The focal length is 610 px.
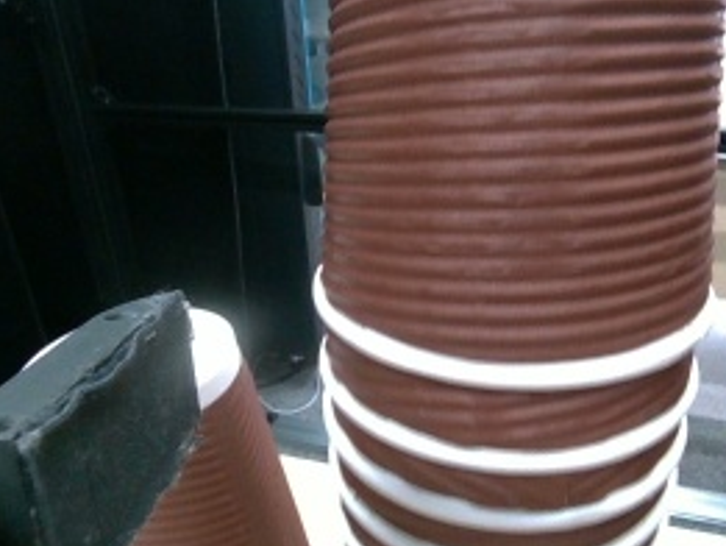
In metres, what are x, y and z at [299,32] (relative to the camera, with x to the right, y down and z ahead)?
(-0.154, -0.596, 1.527)

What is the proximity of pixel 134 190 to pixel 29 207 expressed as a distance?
0.683 ft

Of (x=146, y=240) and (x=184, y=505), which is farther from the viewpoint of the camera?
(x=146, y=240)

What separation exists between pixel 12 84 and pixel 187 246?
0.460 m

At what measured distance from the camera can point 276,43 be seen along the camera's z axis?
4.942 ft

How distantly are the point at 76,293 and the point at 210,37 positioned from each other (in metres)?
0.650

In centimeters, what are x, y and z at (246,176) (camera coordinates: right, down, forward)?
(-26.6, -22.2, 144.0)

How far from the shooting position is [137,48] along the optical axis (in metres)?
1.315

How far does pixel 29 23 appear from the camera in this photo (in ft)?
4.132

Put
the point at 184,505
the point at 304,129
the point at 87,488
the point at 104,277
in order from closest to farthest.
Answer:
the point at 87,488
the point at 184,505
the point at 304,129
the point at 104,277

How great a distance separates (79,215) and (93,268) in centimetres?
12.6

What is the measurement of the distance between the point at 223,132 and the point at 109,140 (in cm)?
26.1

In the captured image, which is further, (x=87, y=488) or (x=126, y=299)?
(x=126, y=299)

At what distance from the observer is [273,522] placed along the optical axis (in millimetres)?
199

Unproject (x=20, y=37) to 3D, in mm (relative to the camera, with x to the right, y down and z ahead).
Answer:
(-666, -461, 1263)

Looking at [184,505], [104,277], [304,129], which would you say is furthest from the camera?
[104,277]

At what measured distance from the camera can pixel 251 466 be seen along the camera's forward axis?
0.190 m

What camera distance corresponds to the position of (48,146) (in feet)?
4.436

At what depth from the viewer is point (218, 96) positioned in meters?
1.338

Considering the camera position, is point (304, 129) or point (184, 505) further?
point (304, 129)

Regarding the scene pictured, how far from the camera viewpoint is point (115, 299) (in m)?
1.468

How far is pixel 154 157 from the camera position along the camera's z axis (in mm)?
1384

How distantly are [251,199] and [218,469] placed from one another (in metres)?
1.322
